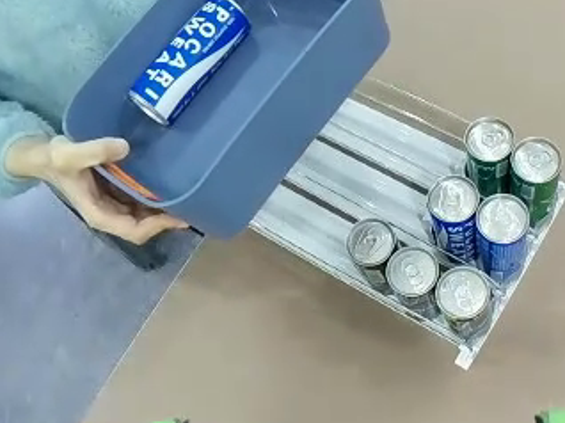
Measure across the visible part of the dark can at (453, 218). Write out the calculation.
Physical span ≈ 4.3 cm
Opposite edges: (431, 217), (475, 220)
Apparent span = sqrt((475 - 431)^2 + (220 - 217)^2) = 44 px
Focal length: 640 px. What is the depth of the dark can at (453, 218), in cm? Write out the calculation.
Distance from the camera = focal length * physical span / apparent span = 640 * 4.3 / 44 = 62.5 cm
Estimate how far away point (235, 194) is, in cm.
55.2
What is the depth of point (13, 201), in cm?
203.7
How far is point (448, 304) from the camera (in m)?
0.600
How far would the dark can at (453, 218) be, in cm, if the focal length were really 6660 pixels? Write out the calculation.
Distance from the camera = focal length * physical span / apparent span = 6660 * 4.3 / 44 = 650.9 cm
